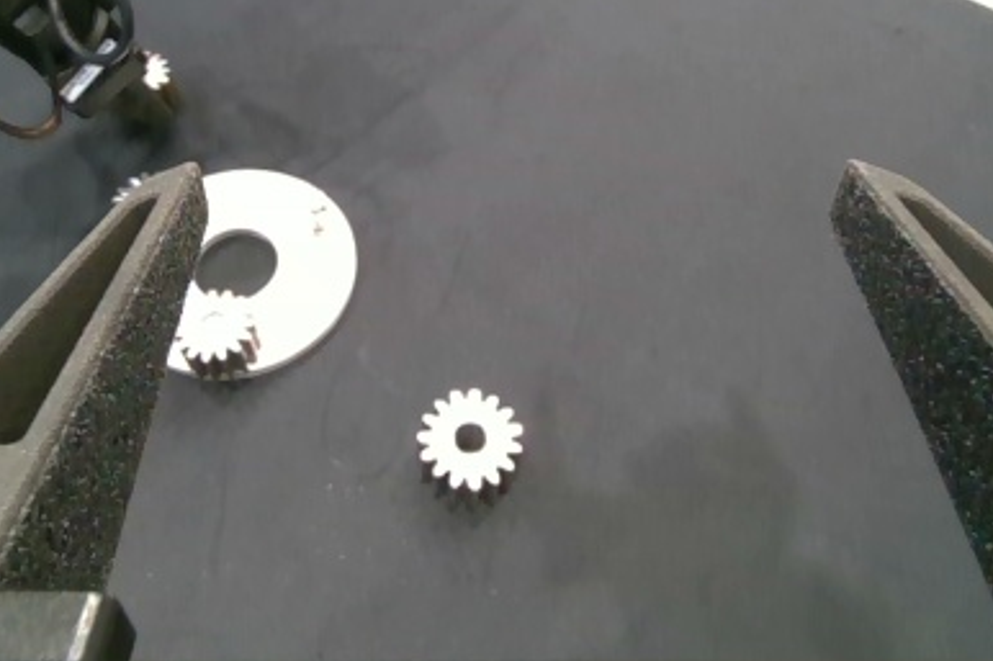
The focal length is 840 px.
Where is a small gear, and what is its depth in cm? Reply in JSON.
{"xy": [469, 435], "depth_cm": 41.9}
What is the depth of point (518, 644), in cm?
38.2
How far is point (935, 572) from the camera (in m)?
0.40
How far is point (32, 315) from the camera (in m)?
0.09
